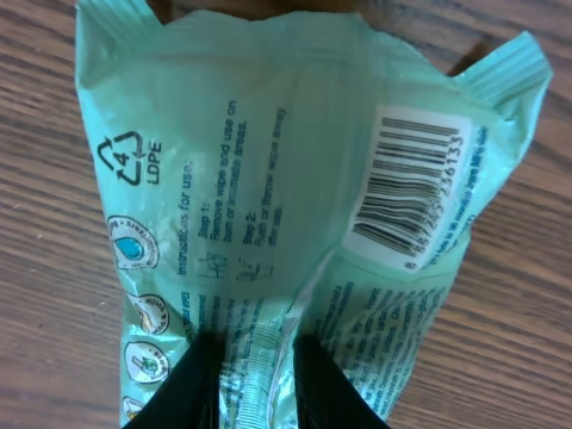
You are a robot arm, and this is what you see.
Taking the teal packet as the fixed target, in which direction, right or left, must the white barcode label travel within the frame?
=> Left
Based on the photo, is the white barcode label too wide to grip with fingers that open to 40 mm?
=> Nope
